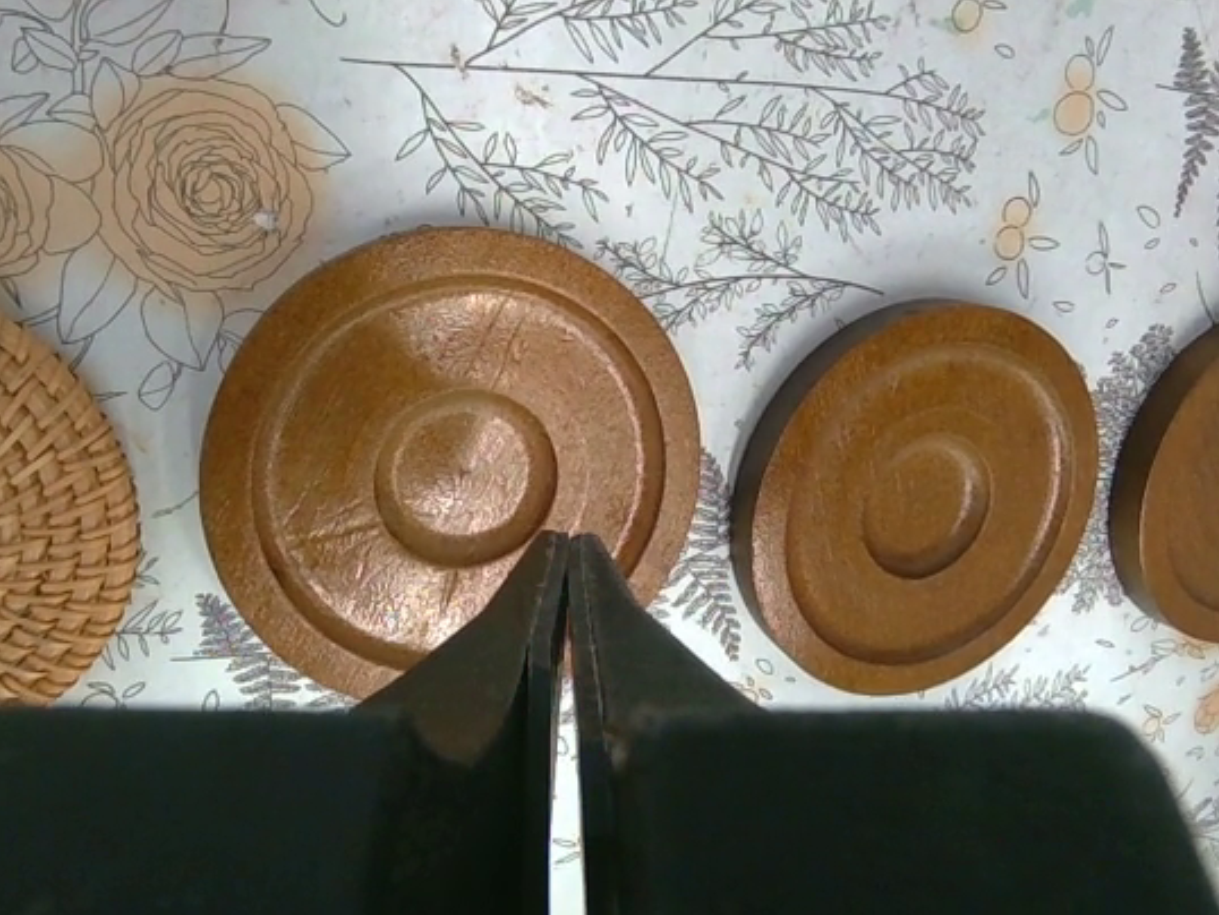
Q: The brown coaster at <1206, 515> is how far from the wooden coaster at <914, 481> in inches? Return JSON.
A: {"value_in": 4.4}
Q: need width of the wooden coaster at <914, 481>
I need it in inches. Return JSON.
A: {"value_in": 4.2}
